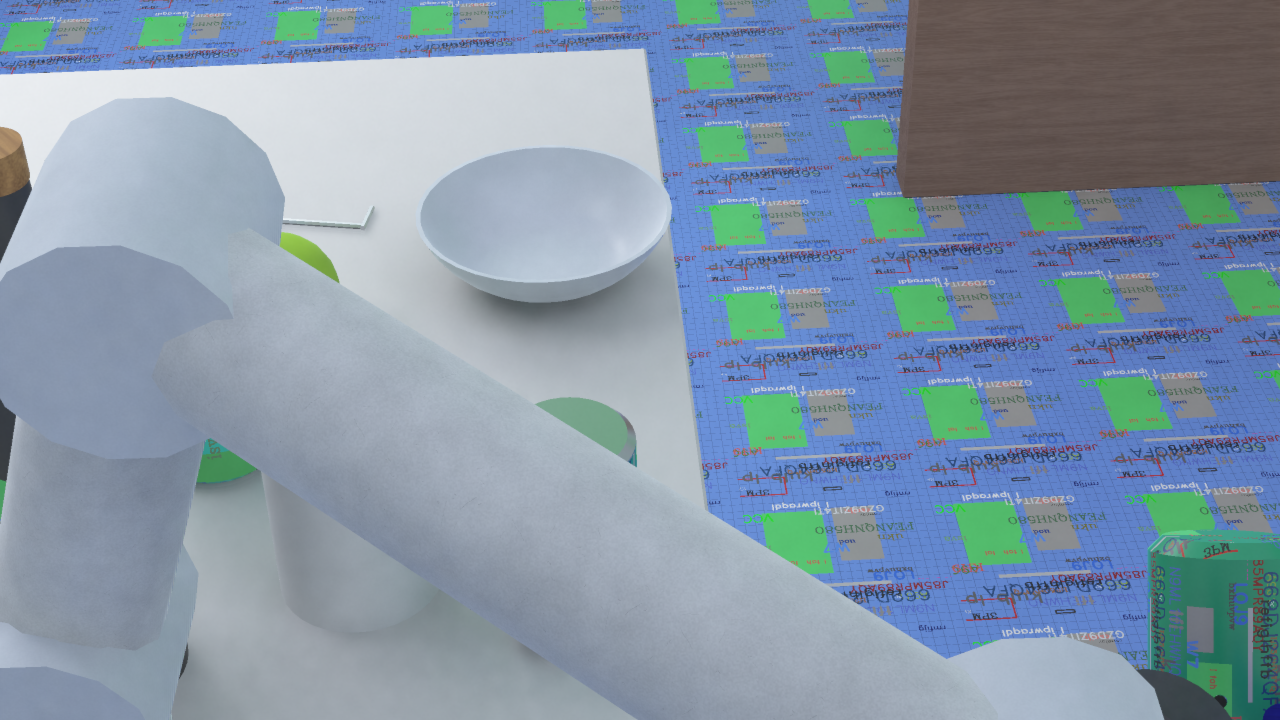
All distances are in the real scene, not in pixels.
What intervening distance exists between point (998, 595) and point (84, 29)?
1998mm

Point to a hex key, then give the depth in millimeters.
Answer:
(332, 223), 1306 millimeters

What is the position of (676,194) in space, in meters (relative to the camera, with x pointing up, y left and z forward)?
(0.250, -0.055, 2.953)

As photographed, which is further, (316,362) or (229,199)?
(229,199)

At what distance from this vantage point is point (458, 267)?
1191 mm

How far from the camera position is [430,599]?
1.018 meters

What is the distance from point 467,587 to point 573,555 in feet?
0.130

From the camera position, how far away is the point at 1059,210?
2.903 meters

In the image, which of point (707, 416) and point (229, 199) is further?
point (707, 416)

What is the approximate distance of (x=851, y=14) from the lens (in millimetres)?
3422

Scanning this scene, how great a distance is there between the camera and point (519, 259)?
1.267 metres

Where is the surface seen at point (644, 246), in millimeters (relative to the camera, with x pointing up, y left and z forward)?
(72, -3, 1247)

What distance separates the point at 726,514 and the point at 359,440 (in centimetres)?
177.7

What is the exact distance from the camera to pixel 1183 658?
0.785 m

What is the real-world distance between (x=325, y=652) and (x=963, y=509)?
1.484 metres

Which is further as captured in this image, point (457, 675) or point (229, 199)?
point (457, 675)

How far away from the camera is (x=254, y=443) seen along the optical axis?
0.624 metres

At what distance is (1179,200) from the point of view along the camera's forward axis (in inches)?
114.99
